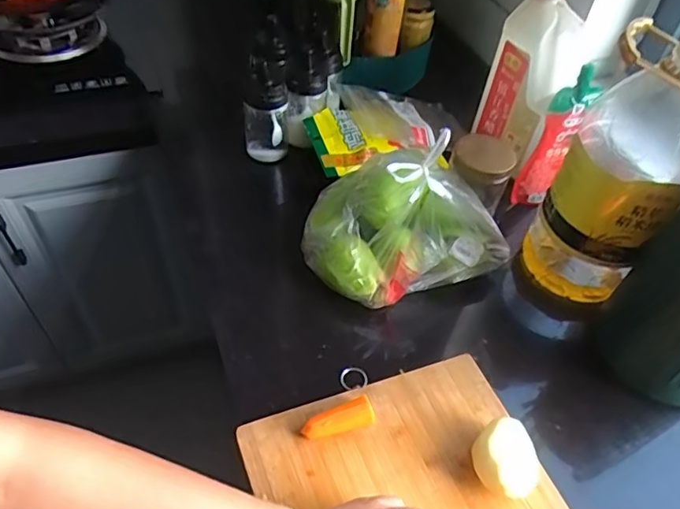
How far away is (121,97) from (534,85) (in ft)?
2.07

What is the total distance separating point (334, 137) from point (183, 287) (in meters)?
0.54

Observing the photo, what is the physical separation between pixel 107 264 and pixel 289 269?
1.203ft

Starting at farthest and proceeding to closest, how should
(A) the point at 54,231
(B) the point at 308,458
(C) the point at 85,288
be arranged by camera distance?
(C) the point at 85,288 > (A) the point at 54,231 > (B) the point at 308,458

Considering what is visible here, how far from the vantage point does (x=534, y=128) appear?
795 mm

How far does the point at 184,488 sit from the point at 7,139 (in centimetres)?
65.0

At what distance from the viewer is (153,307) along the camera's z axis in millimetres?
1139

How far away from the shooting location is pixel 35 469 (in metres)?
0.31

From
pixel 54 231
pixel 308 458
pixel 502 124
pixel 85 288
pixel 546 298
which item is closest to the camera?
pixel 308 458

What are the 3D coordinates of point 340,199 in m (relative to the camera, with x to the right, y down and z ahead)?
(0.000, -0.066, 0.679)

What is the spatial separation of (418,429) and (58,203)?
2.252 ft

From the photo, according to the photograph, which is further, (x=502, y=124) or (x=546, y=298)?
(x=502, y=124)

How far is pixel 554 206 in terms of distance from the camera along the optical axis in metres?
0.67

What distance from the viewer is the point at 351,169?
2.472 ft

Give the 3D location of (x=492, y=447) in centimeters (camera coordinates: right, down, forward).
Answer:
(14.1, 18.0, 48.9)

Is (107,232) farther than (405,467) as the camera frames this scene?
Yes

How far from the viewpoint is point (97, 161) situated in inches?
33.42

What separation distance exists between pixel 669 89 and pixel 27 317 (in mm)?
1063

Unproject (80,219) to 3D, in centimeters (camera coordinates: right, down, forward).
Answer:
(-43.7, -5.6, 92.8)

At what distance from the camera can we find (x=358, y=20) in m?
0.89

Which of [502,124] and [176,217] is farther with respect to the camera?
[176,217]

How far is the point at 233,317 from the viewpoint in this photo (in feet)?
4.08

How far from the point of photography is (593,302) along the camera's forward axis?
0.69 meters
